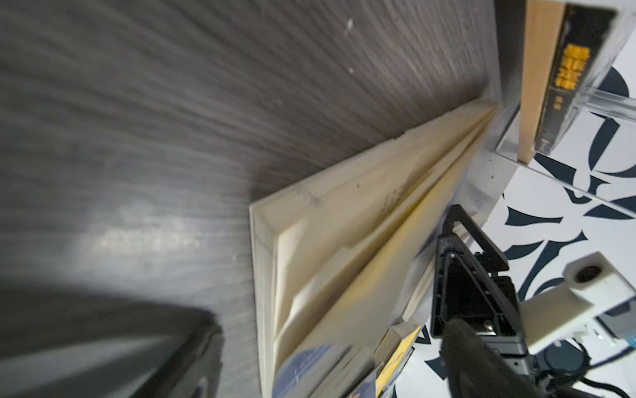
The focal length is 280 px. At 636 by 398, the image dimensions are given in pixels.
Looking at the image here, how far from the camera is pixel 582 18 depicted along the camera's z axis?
0.086m

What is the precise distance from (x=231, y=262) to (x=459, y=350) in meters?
0.073

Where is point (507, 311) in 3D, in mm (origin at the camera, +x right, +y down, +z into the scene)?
(141, 78, 208)

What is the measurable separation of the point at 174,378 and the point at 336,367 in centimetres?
20.9

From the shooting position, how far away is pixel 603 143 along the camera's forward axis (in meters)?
0.598

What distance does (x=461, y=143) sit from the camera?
0.502 feet

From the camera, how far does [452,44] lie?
0.123m

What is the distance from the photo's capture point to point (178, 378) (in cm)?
7.4

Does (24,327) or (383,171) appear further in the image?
(383,171)

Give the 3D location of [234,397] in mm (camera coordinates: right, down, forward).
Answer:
(-39, 87, 141)

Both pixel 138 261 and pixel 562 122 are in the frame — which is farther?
pixel 562 122

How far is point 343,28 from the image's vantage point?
7.5 cm

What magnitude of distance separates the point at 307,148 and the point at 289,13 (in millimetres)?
37

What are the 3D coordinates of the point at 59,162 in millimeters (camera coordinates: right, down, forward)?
(-43, -6, 48)

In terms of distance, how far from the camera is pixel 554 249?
0.636 m

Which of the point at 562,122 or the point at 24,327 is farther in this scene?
the point at 562,122

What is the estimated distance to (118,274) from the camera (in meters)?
0.067

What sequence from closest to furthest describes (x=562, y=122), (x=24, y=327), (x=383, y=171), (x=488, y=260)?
(x=24, y=327), (x=383, y=171), (x=562, y=122), (x=488, y=260)

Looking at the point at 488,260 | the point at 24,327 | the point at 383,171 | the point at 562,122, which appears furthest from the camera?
the point at 488,260

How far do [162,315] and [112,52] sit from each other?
0.211 ft

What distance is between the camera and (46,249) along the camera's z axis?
0.178ft

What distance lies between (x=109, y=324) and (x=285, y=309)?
1.91 inches
